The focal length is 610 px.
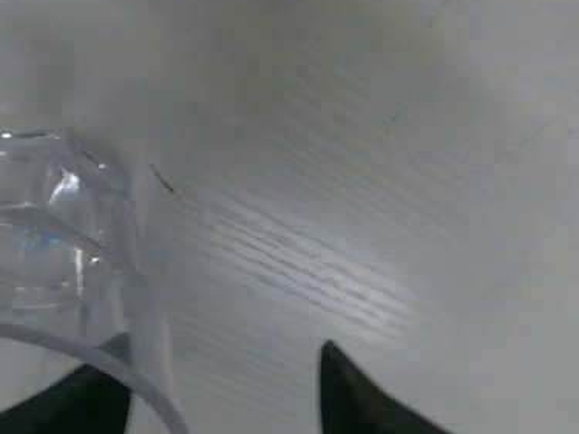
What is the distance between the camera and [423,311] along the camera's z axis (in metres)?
0.224

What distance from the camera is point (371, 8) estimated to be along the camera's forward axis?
0.531ft

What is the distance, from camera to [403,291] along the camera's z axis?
0.710ft

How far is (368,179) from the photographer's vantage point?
189 mm

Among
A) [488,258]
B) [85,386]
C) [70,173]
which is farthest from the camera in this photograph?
[488,258]

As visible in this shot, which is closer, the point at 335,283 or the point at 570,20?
the point at 570,20

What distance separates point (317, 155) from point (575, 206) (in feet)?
0.308

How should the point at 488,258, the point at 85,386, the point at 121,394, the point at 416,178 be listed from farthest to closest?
the point at 488,258 → the point at 416,178 → the point at 121,394 → the point at 85,386

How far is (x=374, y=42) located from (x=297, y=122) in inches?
1.14

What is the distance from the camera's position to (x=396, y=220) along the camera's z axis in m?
0.200

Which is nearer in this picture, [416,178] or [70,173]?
[70,173]

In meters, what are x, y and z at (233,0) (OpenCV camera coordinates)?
(-0.014, -0.052, 0.154)

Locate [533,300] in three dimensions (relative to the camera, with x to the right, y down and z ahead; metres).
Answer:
(0.092, 0.032, 0.233)

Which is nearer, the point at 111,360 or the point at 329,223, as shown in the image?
the point at 111,360

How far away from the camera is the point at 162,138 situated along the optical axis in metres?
0.168

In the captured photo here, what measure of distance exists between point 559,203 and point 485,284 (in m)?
0.037

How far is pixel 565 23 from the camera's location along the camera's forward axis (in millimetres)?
175

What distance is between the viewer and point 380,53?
0.554ft

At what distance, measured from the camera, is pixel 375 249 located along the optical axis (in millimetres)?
204

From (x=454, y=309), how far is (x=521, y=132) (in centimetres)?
7.0

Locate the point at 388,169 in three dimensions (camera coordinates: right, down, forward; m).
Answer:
(0.029, -0.014, 0.188)

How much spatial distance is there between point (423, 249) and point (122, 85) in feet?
0.364

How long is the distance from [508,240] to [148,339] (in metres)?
0.128
